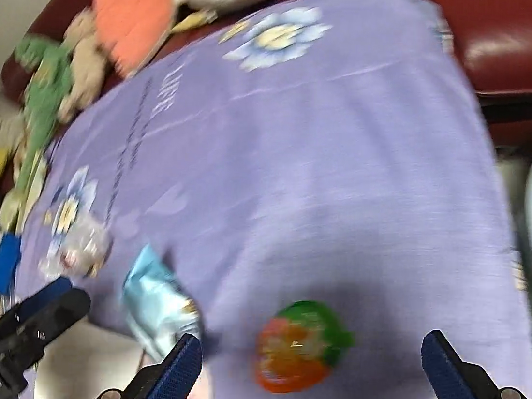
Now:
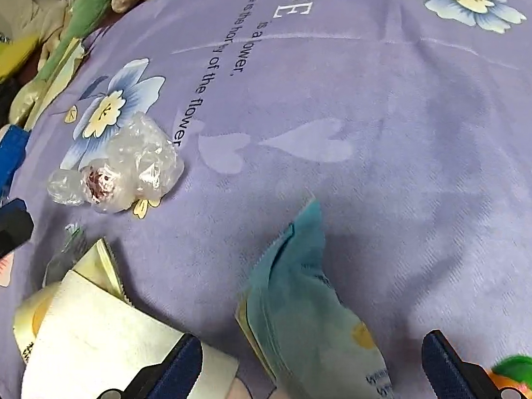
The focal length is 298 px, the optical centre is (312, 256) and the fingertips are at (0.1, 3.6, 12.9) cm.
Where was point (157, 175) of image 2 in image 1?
[94, 247]
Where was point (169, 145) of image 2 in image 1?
[100, 227]
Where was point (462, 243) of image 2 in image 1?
[244, 235]
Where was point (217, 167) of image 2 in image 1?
[126, 234]
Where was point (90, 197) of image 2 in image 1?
[64, 270]
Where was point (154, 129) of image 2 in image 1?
[92, 219]
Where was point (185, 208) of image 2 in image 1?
[114, 263]
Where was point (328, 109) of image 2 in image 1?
[177, 177]
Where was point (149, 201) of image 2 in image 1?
[98, 264]
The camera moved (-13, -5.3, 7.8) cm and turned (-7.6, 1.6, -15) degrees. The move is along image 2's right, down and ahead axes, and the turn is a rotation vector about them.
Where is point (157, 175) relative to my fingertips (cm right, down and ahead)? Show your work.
Same point in image 1: (94, 247)
Lens distortion: too large to triangulate
Depth ~ 17.0 cm
Right of the camera ~ -10.1 cm
Down from the camera ~ -5.2 cm
Offset = (right, down, depth) - fingertips = (-10.1, -5.2, 17.0) - (0.1, 3.6, 12.9) = (-10.2, -8.8, 4.1) cm
Between the fingers? no
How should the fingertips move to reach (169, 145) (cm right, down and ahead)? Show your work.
Same point in image 1: (100, 227)
Lens distortion: too large to triangulate
Depth ~ 19.5 cm
Right of the camera ~ -10.7 cm
Down from the camera ~ -8.3 cm
Offset = (right, down, depth) - fingertips = (-10.7, -8.3, 19.5) - (0.1, 3.6, 12.9) = (-10.8, -11.9, 6.6) cm
Between the fingers? no
